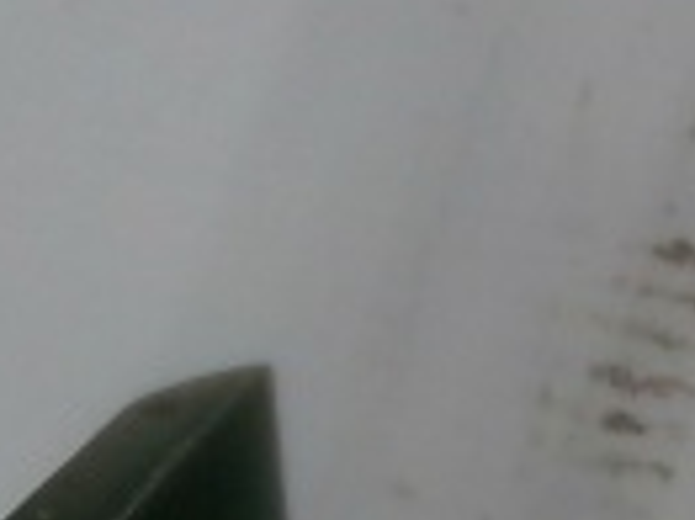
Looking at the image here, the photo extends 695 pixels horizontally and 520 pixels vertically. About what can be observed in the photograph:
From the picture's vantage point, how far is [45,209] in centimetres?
33.6

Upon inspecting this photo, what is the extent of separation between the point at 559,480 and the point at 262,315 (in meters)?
0.090

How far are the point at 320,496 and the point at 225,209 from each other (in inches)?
3.14

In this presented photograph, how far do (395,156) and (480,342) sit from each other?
5.3cm

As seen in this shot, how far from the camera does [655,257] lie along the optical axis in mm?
283

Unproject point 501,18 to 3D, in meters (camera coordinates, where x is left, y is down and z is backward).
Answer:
(-0.040, -0.061, -0.300)

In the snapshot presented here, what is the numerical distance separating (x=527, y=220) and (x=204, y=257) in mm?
87

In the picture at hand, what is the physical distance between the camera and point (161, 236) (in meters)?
0.325

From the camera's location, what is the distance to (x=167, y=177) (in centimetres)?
32.5

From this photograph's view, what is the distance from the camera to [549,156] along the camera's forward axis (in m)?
0.293

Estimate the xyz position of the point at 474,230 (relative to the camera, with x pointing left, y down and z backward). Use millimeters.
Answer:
(-33, -7, -298)

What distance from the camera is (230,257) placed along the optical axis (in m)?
0.318

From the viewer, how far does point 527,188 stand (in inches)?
11.59

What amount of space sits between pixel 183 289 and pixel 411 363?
0.214ft

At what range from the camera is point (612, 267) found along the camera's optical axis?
28.6 cm

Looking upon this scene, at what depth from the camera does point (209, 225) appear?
1.052 feet

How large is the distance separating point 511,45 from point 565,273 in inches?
2.35

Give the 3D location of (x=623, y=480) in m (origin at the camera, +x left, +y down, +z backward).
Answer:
(-0.069, 0.055, -0.282)
